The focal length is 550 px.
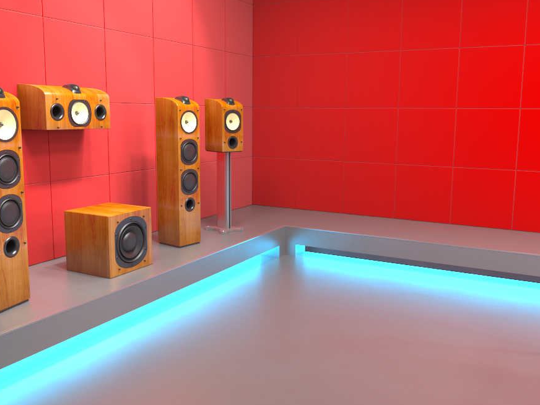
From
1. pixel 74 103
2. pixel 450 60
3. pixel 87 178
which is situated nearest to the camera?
pixel 74 103

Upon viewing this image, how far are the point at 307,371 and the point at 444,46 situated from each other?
3.19 m

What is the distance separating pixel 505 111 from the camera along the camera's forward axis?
4.43 metres

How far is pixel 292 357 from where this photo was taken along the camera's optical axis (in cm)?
271

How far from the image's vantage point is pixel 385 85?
4.87 metres

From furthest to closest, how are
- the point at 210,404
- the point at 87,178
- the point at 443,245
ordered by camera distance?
the point at 443,245, the point at 87,178, the point at 210,404

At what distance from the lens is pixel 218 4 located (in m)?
4.87

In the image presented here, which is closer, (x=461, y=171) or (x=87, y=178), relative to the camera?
(x=87, y=178)

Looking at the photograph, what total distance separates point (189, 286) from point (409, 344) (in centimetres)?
160

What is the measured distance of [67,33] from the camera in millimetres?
3472

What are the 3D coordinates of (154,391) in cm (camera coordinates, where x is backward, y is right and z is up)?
(-238, -49, -81)

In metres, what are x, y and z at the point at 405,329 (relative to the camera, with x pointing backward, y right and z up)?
(-3.07, 0.76, -0.71)

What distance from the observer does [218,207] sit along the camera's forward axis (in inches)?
175

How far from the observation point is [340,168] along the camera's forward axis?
204 inches

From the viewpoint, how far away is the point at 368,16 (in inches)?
191

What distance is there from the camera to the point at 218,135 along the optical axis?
423cm

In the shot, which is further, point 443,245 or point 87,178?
point 443,245

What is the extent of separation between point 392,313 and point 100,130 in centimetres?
228

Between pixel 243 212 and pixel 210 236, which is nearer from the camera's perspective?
pixel 210 236

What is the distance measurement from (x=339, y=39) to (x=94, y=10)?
2.28 m

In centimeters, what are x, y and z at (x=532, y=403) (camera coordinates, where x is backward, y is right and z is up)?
(-229, 110, -84)

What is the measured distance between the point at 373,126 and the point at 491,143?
1.03 metres

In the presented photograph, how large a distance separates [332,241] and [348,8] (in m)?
2.13
